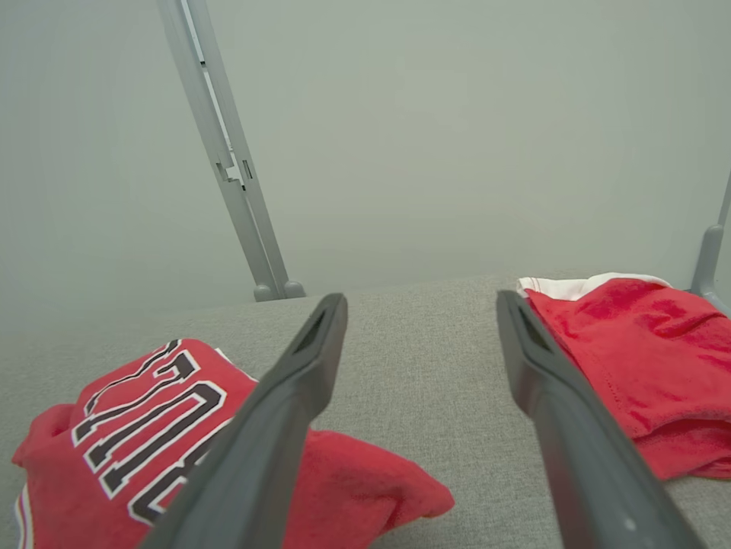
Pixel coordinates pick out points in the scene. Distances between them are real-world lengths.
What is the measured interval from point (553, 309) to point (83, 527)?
31.1 cm

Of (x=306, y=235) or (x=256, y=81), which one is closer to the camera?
(x=256, y=81)

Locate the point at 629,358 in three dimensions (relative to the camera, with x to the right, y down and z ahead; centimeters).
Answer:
(17.3, 5.6, 22.7)

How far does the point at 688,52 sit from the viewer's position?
1.968 ft

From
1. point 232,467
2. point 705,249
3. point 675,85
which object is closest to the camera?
point 232,467

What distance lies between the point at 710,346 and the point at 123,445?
37.5cm

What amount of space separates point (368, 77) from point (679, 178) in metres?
0.663

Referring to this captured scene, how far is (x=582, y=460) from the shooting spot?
6.0cm

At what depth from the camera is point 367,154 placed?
0.721 m

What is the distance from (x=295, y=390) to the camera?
0.080 metres

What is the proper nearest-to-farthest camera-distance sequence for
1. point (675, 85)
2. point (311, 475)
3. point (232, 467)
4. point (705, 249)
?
point (232, 467) → point (311, 475) → point (675, 85) → point (705, 249)

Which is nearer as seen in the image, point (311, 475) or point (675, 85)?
point (311, 475)

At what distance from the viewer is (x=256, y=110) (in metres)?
0.702

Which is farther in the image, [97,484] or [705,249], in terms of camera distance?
[705,249]

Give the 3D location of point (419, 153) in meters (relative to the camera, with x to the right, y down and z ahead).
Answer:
(0.104, -0.233, 0.713)

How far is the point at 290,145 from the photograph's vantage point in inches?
28.53

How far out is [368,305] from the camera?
44.7cm

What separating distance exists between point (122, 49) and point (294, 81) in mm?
297

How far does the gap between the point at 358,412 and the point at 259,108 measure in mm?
605

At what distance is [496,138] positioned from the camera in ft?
2.268

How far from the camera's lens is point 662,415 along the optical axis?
0.643 ft

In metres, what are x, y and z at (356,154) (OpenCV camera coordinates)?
(-0.016, -0.230, 0.723)

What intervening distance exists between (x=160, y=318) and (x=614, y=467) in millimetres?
555
